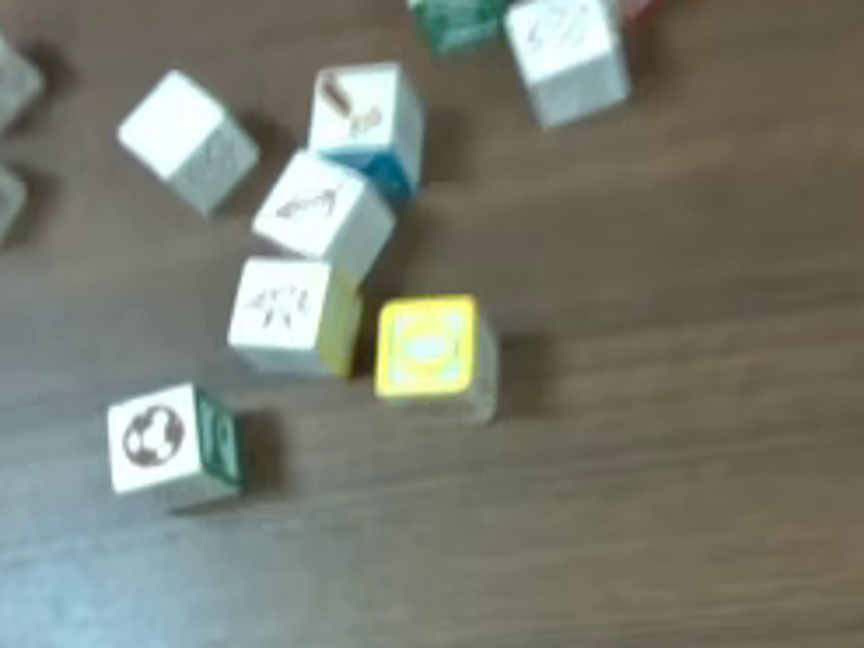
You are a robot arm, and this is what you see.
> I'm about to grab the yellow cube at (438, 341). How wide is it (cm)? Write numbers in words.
three centimetres
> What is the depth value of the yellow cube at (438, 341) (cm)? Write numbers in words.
thirty-four centimetres
